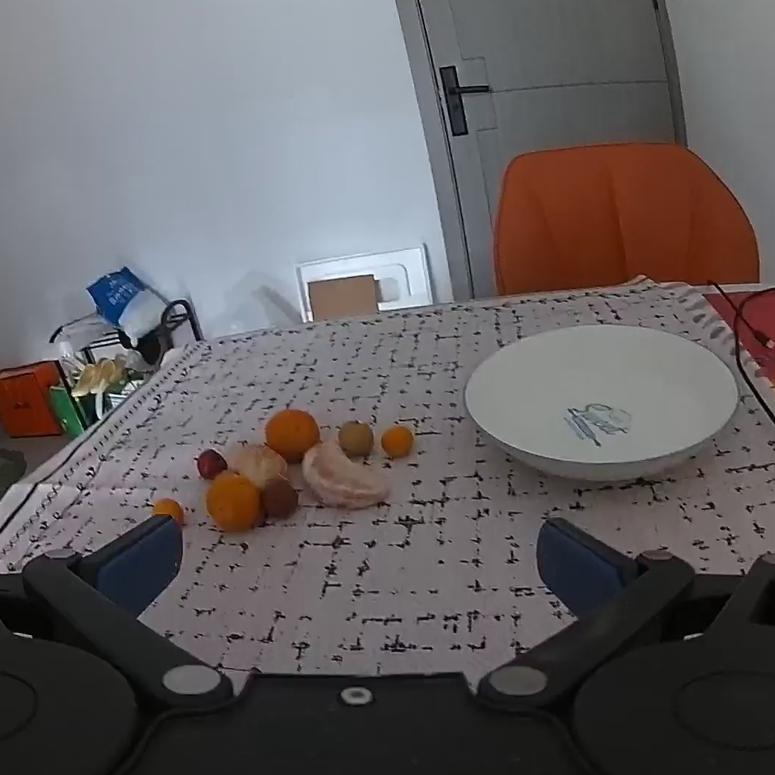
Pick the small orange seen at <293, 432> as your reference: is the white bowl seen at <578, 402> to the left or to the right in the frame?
right
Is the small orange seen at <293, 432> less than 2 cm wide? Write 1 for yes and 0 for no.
0
